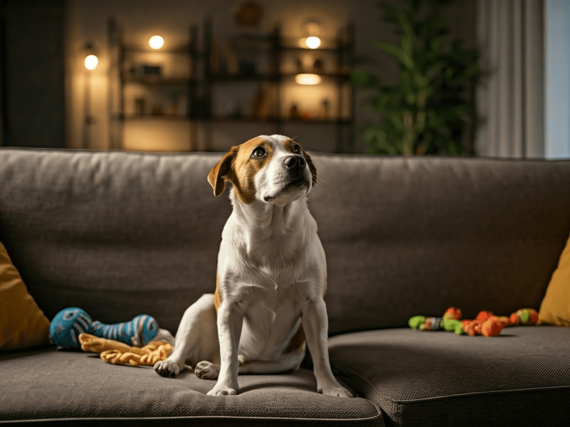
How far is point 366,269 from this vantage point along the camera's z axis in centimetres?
178

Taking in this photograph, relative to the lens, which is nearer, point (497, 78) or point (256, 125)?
point (497, 78)

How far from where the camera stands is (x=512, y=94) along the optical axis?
154 inches

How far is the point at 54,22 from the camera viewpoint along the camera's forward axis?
531cm

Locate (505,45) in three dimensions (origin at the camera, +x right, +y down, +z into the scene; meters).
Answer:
(1.63, -1.24, 3.93)

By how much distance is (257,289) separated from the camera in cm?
130

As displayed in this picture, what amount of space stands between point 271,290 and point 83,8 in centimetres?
518

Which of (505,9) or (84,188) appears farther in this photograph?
(505,9)

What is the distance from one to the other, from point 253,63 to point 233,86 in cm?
35

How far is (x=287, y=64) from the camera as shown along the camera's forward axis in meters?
5.69

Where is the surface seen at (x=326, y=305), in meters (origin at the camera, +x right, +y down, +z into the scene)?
(0.14, 0.30, 1.75)

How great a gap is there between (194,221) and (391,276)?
2.22 ft

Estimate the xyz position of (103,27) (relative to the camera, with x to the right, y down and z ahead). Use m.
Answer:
(-1.87, -1.92, 5.54)

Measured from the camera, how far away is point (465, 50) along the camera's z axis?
4.27 m

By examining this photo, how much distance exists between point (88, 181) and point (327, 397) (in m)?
1.07

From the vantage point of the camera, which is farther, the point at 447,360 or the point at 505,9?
the point at 505,9

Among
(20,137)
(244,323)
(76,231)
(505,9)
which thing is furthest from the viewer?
(20,137)

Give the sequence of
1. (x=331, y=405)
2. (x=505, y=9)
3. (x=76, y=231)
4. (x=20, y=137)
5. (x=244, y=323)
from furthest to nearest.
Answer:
(x=20, y=137)
(x=505, y=9)
(x=76, y=231)
(x=244, y=323)
(x=331, y=405)

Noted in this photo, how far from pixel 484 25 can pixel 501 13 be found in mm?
365

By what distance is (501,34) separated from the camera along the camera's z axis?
4.03 m

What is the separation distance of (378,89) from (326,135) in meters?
0.73

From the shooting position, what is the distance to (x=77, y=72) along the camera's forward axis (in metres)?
5.55

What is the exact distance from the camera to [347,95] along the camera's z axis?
5.73 metres
